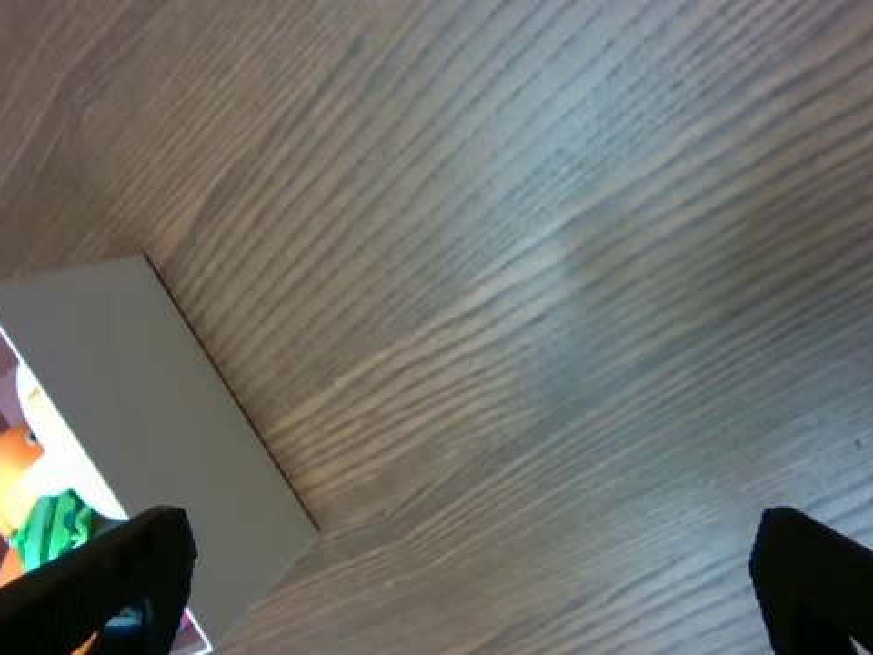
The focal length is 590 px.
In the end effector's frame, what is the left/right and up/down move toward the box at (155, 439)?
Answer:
Left by 0.149 meters; down by 0.095 meters.
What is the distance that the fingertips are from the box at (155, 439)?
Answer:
0.238 meters.
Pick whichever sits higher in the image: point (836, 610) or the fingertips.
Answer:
The fingertips.
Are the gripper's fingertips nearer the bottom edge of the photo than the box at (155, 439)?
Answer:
Yes.
